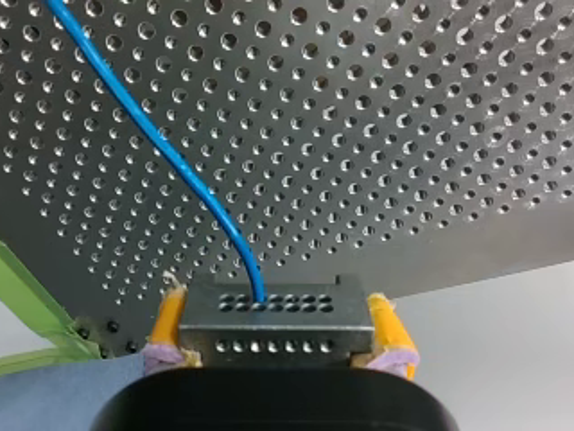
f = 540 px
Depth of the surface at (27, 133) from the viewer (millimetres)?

roughly 334 millimetres

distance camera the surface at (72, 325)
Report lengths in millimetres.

roughly 457 millimetres

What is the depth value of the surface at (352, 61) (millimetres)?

roughly 305 millimetres

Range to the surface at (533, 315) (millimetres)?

roughly 455 millimetres

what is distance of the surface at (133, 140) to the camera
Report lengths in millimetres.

roughly 340 millimetres

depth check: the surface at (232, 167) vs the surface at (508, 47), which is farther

the surface at (232, 167)

